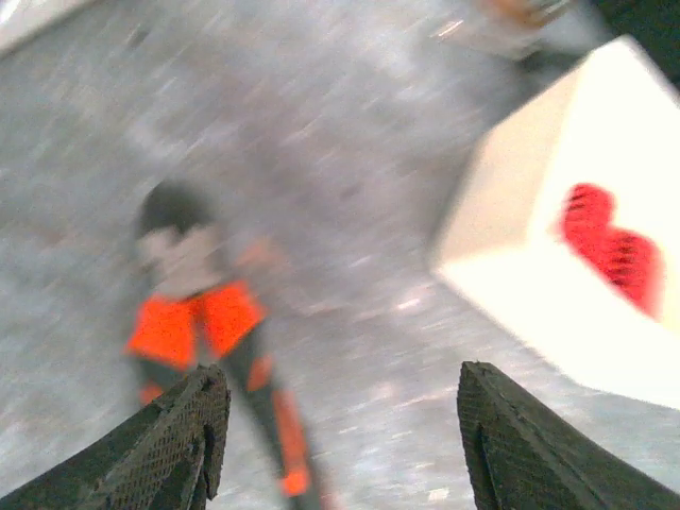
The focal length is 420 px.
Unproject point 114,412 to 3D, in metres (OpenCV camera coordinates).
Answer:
(-0.079, 0.052, 0.139)

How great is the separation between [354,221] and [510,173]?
73mm

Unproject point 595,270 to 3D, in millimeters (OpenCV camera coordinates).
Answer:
(132, 6, 218)

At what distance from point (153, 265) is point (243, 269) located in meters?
0.033

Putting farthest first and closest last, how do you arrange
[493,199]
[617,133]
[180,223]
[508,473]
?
1. [617,133]
2. [493,199]
3. [180,223]
4. [508,473]

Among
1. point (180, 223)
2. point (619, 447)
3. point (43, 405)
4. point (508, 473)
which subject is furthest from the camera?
point (619, 447)

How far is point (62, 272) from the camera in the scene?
14.0 cm

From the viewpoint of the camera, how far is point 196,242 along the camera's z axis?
0.160m

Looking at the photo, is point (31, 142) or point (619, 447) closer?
point (31, 142)

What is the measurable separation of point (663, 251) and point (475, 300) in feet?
0.430

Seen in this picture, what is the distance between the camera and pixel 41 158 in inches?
5.62

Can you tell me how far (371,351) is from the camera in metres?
0.185

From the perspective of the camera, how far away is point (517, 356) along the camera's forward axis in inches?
8.80

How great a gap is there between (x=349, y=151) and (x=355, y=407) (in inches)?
4.62

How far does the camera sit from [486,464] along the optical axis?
0.261 feet

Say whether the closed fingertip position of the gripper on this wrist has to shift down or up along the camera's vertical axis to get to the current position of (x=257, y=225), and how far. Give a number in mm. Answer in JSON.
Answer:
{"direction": "up", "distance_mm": 48}

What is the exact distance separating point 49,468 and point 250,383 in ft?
0.220

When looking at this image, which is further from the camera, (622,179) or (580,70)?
(622,179)

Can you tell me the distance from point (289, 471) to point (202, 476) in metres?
0.088

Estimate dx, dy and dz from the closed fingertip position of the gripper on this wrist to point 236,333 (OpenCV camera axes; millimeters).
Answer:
(-43, -5, 64)

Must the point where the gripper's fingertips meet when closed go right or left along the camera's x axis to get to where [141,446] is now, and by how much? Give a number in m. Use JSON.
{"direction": "left", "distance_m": 0.031}

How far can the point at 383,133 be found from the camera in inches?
8.28

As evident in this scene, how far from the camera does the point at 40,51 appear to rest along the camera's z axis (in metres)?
0.149

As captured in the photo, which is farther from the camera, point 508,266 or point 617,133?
point 617,133

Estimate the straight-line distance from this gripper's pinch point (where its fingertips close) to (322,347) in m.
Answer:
0.081

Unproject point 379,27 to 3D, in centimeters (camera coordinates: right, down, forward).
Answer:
(1.8, -12.6, 22.3)

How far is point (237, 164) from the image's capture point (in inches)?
6.84
